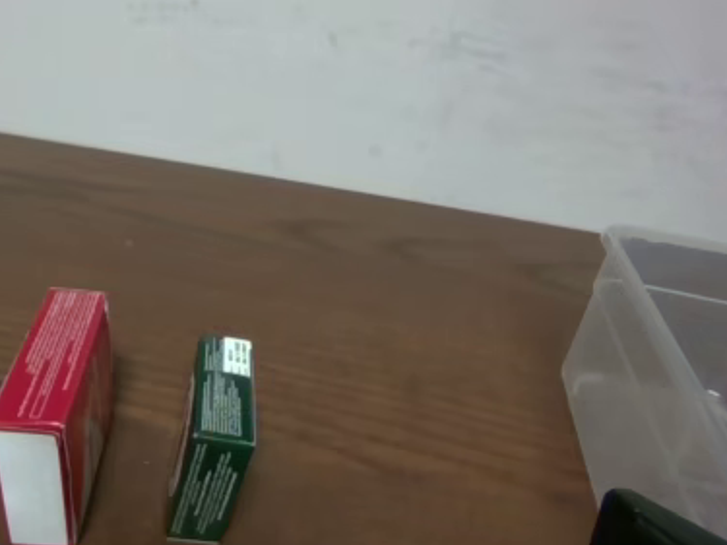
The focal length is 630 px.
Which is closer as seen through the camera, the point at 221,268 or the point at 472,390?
the point at 472,390

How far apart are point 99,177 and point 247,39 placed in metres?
0.176

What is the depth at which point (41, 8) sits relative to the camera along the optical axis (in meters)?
0.528

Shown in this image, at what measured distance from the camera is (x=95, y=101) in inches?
22.41

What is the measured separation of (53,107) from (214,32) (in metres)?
0.175

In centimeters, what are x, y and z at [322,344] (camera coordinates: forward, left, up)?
(39.9, 2.7, -4.6)

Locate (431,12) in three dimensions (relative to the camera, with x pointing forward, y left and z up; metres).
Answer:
(0.534, -0.053, 0.211)

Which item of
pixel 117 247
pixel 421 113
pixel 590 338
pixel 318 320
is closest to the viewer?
pixel 590 338

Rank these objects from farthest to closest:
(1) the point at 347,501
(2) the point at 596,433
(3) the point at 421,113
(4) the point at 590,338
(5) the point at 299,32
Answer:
(3) the point at 421,113 → (5) the point at 299,32 → (4) the point at 590,338 → (2) the point at 596,433 → (1) the point at 347,501

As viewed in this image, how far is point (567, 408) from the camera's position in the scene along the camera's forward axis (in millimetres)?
393

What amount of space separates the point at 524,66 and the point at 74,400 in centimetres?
46.8

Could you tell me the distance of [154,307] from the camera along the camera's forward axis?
39.4 cm

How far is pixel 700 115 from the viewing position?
577mm

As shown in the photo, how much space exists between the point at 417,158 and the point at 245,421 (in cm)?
40.4

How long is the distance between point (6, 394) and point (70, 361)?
0.027m

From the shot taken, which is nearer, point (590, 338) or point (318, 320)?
point (590, 338)

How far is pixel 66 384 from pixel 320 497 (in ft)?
0.438

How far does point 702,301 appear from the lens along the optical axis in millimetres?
414

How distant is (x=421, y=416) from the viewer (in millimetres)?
361

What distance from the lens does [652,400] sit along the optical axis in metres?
0.302

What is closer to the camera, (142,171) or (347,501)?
(347,501)

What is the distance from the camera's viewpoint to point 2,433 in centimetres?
20.3

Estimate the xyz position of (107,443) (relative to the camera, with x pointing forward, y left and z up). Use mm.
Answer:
(292, 126, -84)
